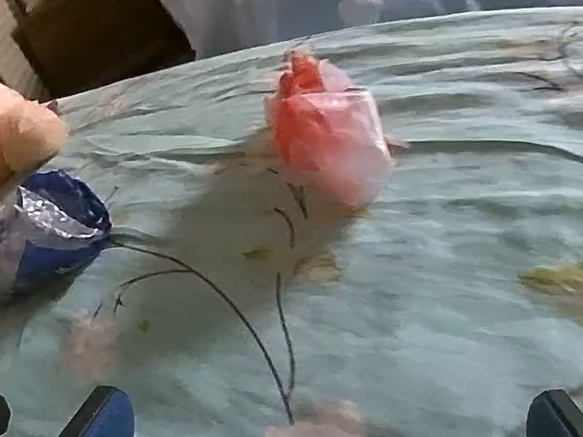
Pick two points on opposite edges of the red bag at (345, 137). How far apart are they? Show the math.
Real size ≈ 4.8 cm
Endpoints: (269, 99), (391, 161)
Apparent size = √((391 − 269)² + (161 − 99)²) = 137 px
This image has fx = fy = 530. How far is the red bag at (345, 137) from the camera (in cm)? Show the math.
Depth = focal length × real size ÷ apparent size = 530 × 4.8 ÷ 137 = 18.6 cm
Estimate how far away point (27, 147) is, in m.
0.355
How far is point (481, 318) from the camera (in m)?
0.148
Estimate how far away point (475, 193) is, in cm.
18.6
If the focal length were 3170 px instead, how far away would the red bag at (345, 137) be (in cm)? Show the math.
Depth = focal length × real size ÷ apparent size = 3170 × 4.8 ÷ 137 = 111.1 cm
